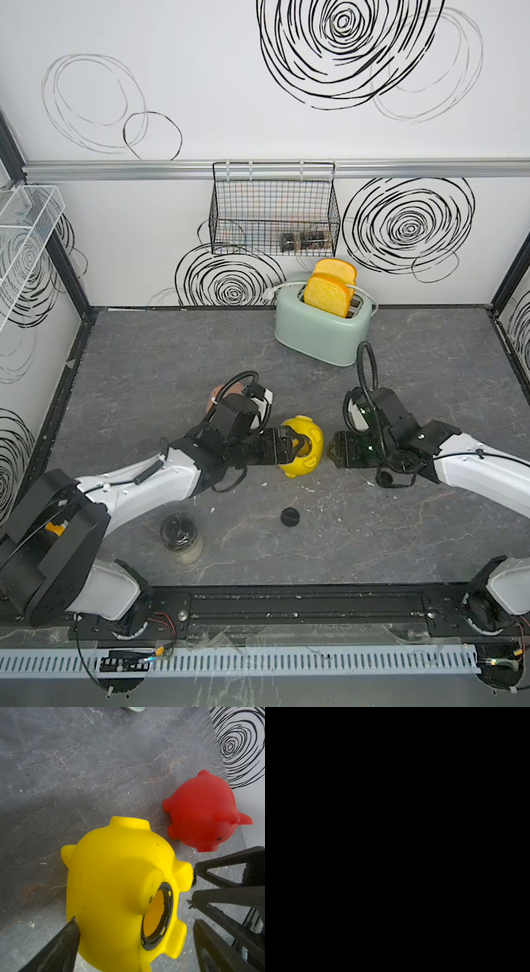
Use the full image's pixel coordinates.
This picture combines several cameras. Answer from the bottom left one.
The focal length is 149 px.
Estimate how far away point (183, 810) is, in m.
0.237
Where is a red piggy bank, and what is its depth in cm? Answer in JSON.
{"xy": [202, 812], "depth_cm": 21.7}
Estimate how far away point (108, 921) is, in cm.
8.7
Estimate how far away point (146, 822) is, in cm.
12.7
